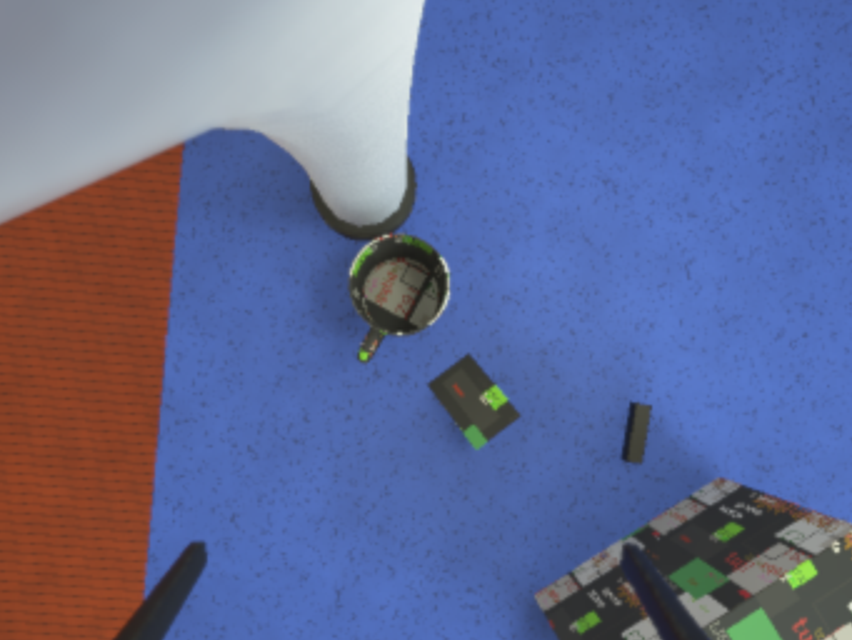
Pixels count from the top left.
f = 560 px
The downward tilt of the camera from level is 85°.
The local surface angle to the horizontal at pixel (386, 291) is 0°.
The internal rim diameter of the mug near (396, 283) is 3 in.
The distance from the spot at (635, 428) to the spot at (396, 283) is 9 in.
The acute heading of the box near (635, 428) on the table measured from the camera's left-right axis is 80°.
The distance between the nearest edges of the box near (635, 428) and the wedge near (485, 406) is 4 in.
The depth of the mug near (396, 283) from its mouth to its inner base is 3 in.
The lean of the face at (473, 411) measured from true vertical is 62°.
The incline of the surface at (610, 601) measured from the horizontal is 90°.
